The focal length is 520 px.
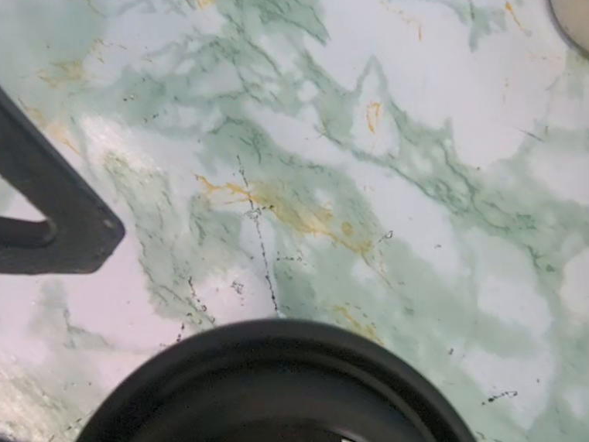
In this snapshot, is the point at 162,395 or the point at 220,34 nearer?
the point at 162,395

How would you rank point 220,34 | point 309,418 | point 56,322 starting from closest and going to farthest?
point 309,418, point 56,322, point 220,34

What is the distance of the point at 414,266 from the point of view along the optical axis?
211 millimetres

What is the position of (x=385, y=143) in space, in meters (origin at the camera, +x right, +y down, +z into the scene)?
(0.037, -0.029, 0.218)

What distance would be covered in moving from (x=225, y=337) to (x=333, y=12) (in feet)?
0.542

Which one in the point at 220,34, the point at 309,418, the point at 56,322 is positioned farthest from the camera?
the point at 220,34

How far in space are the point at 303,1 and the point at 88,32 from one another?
0.090 meters

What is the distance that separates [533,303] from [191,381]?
165 mm

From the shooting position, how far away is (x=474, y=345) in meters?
0.209

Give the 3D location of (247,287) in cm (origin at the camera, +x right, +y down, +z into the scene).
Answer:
(-1.9, 2.6, 20.6)

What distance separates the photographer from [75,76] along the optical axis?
0.214 m

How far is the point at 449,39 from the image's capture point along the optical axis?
0.226m

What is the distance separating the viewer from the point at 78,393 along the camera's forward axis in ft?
0.641

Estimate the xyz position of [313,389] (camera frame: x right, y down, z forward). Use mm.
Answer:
(3, 27, 86)

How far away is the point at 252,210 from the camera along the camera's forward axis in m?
0.211

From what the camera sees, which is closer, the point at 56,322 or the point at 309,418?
the point at 309,418

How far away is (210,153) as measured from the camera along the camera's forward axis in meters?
0.213

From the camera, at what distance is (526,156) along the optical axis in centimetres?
22.1

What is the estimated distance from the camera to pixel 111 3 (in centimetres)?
21.9

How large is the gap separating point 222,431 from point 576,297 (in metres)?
0.182

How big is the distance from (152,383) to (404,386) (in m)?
0.047

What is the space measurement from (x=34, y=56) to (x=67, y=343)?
0.364 feet
